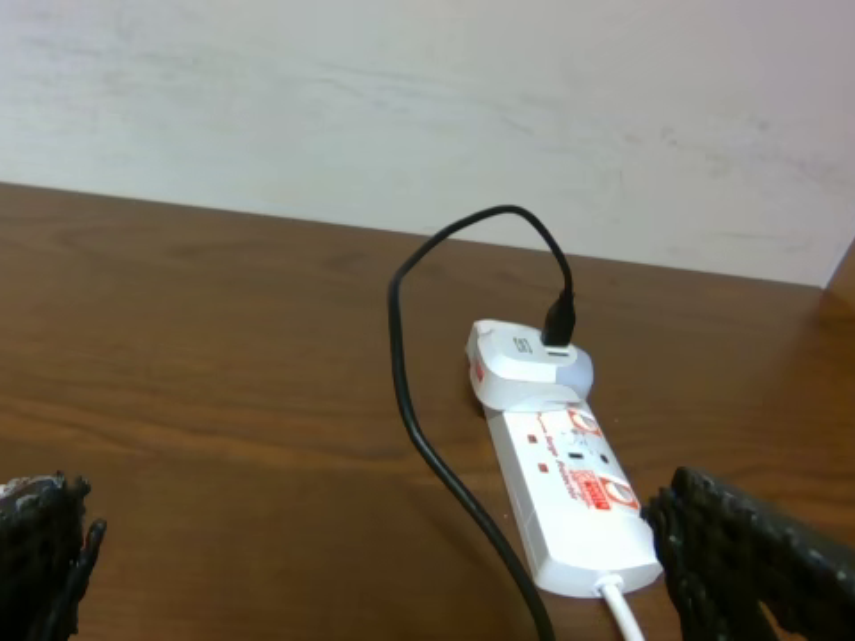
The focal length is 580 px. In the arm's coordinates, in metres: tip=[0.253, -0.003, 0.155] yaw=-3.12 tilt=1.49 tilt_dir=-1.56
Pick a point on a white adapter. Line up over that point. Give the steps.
White adapter: pixel (586, 535)
Spot straight below the gripper: below the image
Gap right in the image ≈ 0.123 m
Gap up in the image ≈ 0.121 m
Image right, in the arm's axes = (cos(yaw), sin(yaw)) = (cos(-3.12), sin(-3.12)) = (-1.000, -0.022)
Image up, in the arm's axes = (-sin(yaw), cos(yaw)) = (0.022, -1.000)
Move = gap right * image right + gap up * image up = 0.123 * (-1.000, -0.022) + 0.121 * (0.022, -1.000) = (-0.120, -0.124) m
New position = tip + move = (0.253, -0.003) + (-0.120, -0.124) = (0.133, -0.127) m
Length of the move = sqrt((-0.120)^2 + (-0.124)^2) = 0.173 m
Lined up before moving (within 0.02 m)? 0.173 >= 0.02, so no
